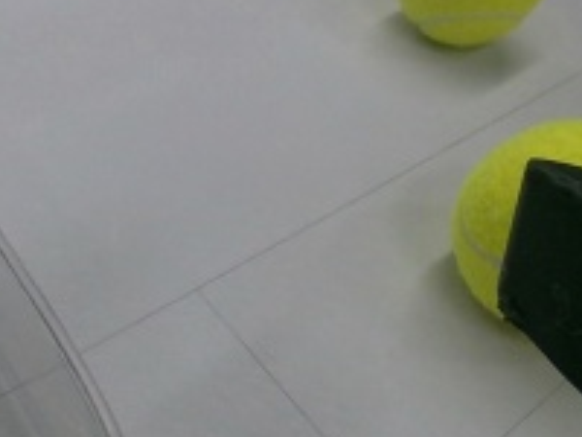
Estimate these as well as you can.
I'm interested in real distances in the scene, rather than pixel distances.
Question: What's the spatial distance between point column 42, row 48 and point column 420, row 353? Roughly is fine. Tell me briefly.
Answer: 209 millimetres or so.

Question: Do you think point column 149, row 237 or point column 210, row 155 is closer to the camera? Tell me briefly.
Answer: Point column 149, row 237, it seems.

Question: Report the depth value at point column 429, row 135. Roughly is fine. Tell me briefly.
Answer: Close to 281 millimetres.

